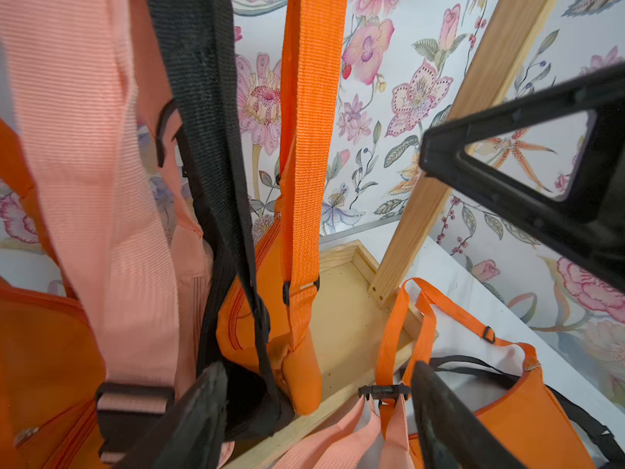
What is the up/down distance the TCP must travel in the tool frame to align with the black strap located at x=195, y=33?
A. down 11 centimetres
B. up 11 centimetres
B. up 11 centimetres
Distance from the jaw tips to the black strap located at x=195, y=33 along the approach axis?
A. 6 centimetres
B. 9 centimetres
A. 6 centimetres
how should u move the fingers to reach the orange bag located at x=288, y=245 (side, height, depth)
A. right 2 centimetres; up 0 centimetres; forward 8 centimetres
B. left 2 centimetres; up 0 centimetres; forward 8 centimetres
B. left 2 centimetres; up 0 centimetres; forward 8 centimetres
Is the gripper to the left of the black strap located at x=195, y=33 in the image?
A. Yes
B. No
B. No
